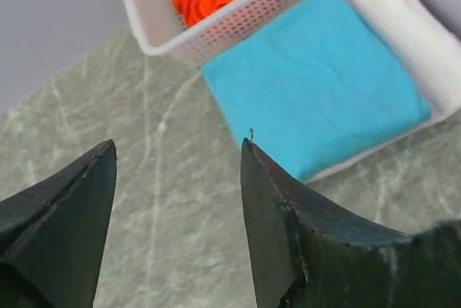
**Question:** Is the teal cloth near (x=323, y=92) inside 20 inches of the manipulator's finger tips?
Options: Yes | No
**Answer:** Yes

